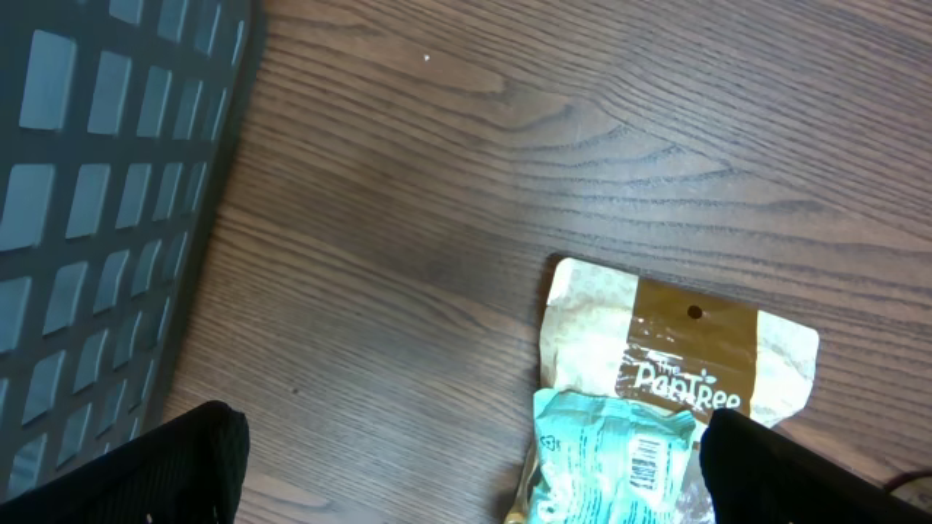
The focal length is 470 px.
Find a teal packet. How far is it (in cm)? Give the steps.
Position in the image: (613, 449)
Endpoints: (538, 456), (688, 461)
Span in the image = √((688 − 538)² + (461 − 456)²) = 150 px
Physical span ≈ 7.4 cm
Depth = focal length × physical span ÷ span in the image = 470 × 7.4 ÷ 150 = 23.2 cm
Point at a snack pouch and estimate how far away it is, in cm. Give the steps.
Position in the image: (664, 347)
Endpoints: (542, 328), (805, 399)
Span in the image = √((805 − 542)² + (399 − 328)²) = 272 px
Physical span ≈ 14.6 cm
Depth = focal length × physical span ÷ span in the image = 470 × 14.6 ÷ 272 = 25.2 cm
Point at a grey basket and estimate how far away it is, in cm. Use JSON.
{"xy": [127, 72], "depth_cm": 15.1}
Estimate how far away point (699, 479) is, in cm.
24.4
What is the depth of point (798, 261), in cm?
26.1
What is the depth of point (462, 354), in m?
0.284
